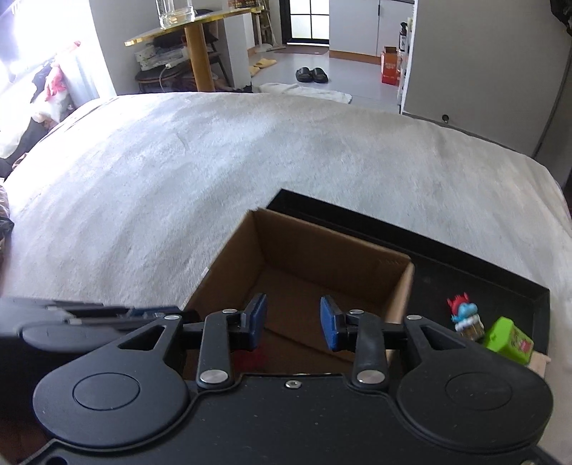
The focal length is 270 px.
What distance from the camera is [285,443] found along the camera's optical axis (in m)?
0.038

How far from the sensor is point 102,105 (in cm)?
78.4

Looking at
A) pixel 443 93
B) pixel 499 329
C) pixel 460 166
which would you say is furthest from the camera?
pixel 443 93

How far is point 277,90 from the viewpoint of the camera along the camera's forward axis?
1.580 meters

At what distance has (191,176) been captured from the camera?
1.416 feet

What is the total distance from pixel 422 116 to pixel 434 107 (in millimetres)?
97

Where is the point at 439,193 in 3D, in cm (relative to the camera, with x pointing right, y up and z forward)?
(23.7, 6.9, 38.1)

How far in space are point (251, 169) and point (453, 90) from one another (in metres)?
1.289

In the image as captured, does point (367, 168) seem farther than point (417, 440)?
Yes

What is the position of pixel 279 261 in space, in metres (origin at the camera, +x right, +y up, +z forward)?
(-0.014, -0.026, 0.276)

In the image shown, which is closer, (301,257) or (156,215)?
(301,257)

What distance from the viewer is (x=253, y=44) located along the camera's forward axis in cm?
229.4

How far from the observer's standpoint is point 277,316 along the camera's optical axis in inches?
10.23

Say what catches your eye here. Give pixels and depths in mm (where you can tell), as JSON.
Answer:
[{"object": "white bed cover", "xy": [250, 161], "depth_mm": 446}, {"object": "pale wooden block", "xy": [538, 362]}, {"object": "open cardboard box", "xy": [321, 258], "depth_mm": 241}, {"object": "green toy box", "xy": [509, 339], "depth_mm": 185}, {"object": "black tray", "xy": [464, 264], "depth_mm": 277}, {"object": "gold-topped table", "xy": [193, 32], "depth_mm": 714}]

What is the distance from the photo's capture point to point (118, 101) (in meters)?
0.780

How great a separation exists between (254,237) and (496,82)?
1.485 metres

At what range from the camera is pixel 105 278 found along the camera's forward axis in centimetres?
30.7

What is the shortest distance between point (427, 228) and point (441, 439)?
0.350m
